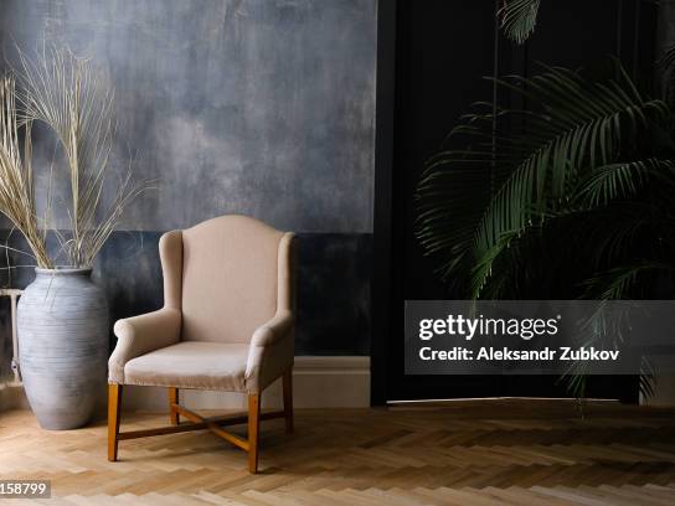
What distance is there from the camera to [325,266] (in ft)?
12.5

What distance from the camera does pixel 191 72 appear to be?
144 inches

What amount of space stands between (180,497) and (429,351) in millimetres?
1725

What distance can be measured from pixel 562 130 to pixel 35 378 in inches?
95.0

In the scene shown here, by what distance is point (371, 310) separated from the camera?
383cm

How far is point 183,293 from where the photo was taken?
3.41 meters

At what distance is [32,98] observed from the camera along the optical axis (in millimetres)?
3539

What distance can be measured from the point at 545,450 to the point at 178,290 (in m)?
1.72

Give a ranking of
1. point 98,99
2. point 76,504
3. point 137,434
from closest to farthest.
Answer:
1. point 76,504
2. point 137,434
3. point 98,99

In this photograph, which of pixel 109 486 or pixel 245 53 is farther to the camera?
pixel 245 53

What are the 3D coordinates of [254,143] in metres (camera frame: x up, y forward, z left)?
(0.53, 3.72, 0.40)

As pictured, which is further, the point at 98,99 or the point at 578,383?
the point at 98,99

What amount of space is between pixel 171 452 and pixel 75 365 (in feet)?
2.03

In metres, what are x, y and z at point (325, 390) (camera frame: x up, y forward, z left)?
(-0.68, 3.80, 0.06)

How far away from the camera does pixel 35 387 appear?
10.9ft

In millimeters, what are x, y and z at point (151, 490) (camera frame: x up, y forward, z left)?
(-826, 2655, 645)

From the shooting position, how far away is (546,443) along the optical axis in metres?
3.26

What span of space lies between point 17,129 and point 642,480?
10.1 feet

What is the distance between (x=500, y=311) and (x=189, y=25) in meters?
2.08

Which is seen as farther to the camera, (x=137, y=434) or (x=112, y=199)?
(x=112, y=199)

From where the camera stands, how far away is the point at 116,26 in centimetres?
362

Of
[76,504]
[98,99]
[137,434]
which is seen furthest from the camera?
[98,99]

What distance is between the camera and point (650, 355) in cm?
376
